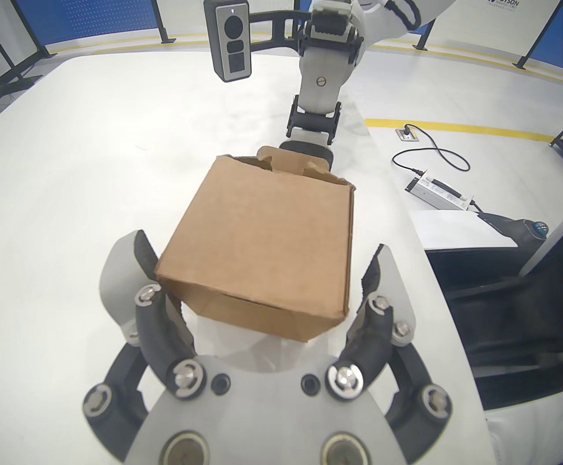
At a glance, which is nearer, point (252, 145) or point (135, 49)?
point (252, 145)

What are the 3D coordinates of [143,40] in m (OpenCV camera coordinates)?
(-1.438, -2.241, 2.220)

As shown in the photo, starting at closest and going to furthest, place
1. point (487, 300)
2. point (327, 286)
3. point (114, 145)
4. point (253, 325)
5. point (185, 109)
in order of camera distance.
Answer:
point (327, 286) → point (253, 325) → point (114, 145) → point (185, 109) → point (487, 300)

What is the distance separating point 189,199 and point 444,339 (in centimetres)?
25.2

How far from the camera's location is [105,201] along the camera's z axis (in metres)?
0.207

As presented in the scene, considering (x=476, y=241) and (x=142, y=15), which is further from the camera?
(x=142, y=15)

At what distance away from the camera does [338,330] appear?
154mm

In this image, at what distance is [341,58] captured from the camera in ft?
0.544

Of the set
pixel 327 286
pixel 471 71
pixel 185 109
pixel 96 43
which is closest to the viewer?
pixel 327 286

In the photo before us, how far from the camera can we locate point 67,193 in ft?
0.692

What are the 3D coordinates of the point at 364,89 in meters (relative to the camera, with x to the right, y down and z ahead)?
(0.779, -1.194, 1.649)

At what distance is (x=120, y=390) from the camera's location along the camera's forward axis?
66 mm

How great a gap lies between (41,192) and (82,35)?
348.3 cm

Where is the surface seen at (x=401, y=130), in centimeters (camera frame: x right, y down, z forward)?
(87.2, -69.9, 134.1)

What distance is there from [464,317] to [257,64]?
71.3cm

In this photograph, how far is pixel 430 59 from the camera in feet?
6.820

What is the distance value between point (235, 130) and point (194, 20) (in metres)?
2.896

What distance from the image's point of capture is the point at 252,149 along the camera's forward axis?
26.1cm

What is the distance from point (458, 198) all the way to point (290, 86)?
3.382 feet

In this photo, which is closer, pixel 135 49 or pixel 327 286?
pixel 327 286

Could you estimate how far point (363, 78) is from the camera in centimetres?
175.4

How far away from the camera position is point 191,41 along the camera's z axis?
2.186 m

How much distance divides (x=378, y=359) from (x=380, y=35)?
12.53 inches
